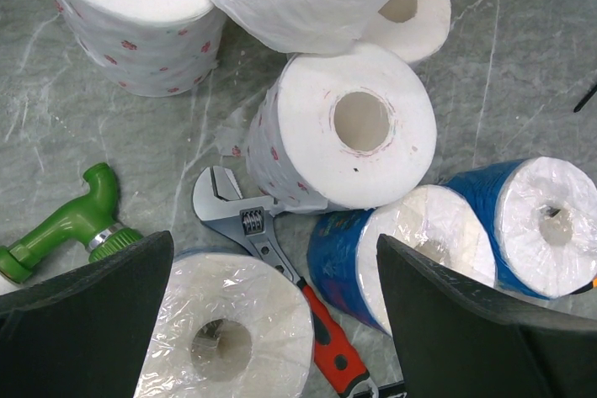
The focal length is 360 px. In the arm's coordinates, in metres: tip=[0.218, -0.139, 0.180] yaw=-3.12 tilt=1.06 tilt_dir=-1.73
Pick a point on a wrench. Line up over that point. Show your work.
Wrench: at (235, 216)
Where the gripper would land: (219, 245)
Offset right in the picture ~ 0.011 m
Offset up in the picture ~ 0.024 m
Picture right, in the arm's axes = (cos(yaw), sin(yaw)) = (cos(-3.12), sin(-3.12)) = (-1.000, -0.022)
Picture up, in the arm's axes = (-sin(yaw), cos(yaw)) = (0.022, -1.000)
Move = offset right * picture right + offset up * picture up = 0.011 * (-1.000, -0.022) + 0.024 * (0.022, -1.000) = (-0.010, -0.024) m
Target = tip + move = (0.218, -0.139) + (-0.010, -0.024) = (0.208, -0.163) m
Length of the move = sqrt((-0.010)**2 + (-0.024)**2) = 0.026 m
Lined up before moving (within 0.02 m)? 0.026 >= 0.02, so no
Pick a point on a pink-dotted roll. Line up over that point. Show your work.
Pink-dotted roll: at (148, 35)
Where the gripper would land: (219, 245)
Offset right in the picture ~ -0.058 m
Offset up in the picture ~ 0.121 m
Picture right, in the arm's axes = (cos(yaw), sin(yaw)) = (cos(-3.12), sin(-3.12)) = (-1.000, -0.022)
Picture up, in the arm's axes = (-sin(yaw), cos(yaw)) = (0.022, -1.000)
Move = offset right * picture right + offset up * picture up = -0.058 * (-1.000, -0.022) + 0.121 * (0.022, -1.000) = (0.061, -0.120) m
Target = tip + move = (0.218, -0.139) + (0.061, -0.120) = (0.279, -0.259) m
Length of the move = sqrt(0.061**2 + (-0.120)**2) = 0.135 m
Lined up before moving (within 0.02 m)? 0.135 >= 0.02, so no
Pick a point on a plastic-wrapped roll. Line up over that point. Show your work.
Plastic-wrapped roll: at (533, 198)
Where the gripper would land: (219, 245)
Offset right in the picture ~ 0.220 m
Offset up in the picture ~ 0.037 m
Picture right, in the arm's axes = (cos(yaw), sin(yaw)) = (cos(-3.12), sin(-3.12)) = (-1.000, -0.022)
Picture up, in the arm's axes = (-sin(yaw), cos(yaw)) = (0.022, -1.000)
Move = offset right * picture right + offset up * picture up = 0.220 * (-1.000, -0.022) + 0.037 * (0.022, -1.000) = (-0.219, -0.042) m
Target = tip + move = (0.218, -0.139) + (-0.219, -0.042) = (-0.001, -0.181) m
Length of the move = sqrt((-0.219)**2 + (-0.042)**2) = 0.223 m
Lined up before moving (within 0.02 m)? 0.223 >= 0.02, so no
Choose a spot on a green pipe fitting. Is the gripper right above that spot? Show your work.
Green pipe fitting: at (82, 221)
Where the gripper would land: (219, 245)
Offset right in the picture ~ -0.101 m
Offset up in the picture ~ 0.015 m
Picture right, in the arm's axes = (cos(yaw), sin(yaw)) = (cos(-3.12), sin(-3.12)) = (-1.000, -0.022)
Picture up, in the arm's axes = (-sin(yaw), cos(yaw)) = (0.022, -1.000)
Move = offset right * picture right + offset up * picture up = -0.101 * (-1.000, -0.022) + 0.015 * (0.022, -1.000) = (0.101, -0.013) m
Target = tip + move = (0.218, -0.139) + (0.101, -0.013) = (0.319, -0.152) m
Length of the move = sqrt(0.101**2 + (-0.013)**2) = 0.102 m
Lined up (within 0.02 m)? 0.102 >= 0.02, so no
